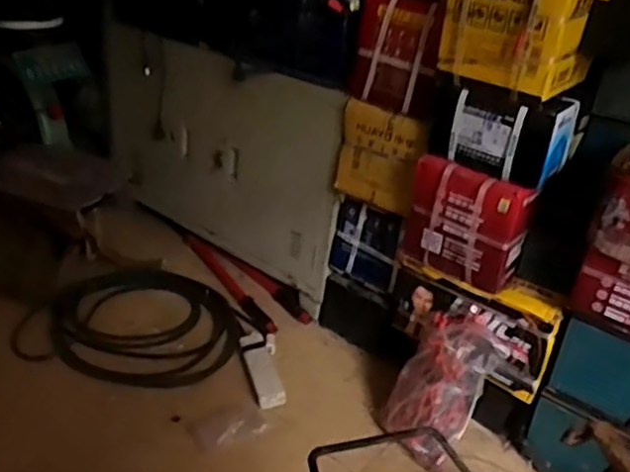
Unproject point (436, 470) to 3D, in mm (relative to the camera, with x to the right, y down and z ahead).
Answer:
(215, 417, 1188)

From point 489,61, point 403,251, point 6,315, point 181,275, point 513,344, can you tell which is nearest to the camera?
point 489,61

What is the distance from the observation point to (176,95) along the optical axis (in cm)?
168.5

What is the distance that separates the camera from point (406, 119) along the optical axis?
4.118ft

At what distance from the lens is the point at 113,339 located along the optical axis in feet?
4.645

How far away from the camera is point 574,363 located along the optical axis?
1138mm

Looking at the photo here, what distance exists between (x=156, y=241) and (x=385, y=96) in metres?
0.850

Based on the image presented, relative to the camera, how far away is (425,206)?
1.203 m

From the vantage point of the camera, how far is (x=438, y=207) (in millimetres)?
1182

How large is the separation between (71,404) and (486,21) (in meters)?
0.976

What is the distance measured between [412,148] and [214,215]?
67.3 cm

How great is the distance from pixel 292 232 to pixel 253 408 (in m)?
0.473

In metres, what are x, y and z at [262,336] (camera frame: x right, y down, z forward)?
(-0.119, 0.225, 1.461)

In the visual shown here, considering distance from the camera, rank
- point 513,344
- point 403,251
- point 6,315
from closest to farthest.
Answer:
point 513,344
point 403,251
point 6,315

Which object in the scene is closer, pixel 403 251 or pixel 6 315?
pixel 403 251

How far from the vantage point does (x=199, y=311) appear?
153.8cm

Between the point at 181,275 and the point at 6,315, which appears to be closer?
the point at 6,315

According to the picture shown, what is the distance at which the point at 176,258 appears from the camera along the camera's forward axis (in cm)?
174.8

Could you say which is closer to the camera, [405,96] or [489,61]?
[489,61]

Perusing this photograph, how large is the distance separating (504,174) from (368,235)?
38.0 centimetres

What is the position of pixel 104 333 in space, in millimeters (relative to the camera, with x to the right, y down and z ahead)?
(-464, 216, 1423)

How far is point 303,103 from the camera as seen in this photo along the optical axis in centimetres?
145.6

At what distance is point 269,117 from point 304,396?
0.645m
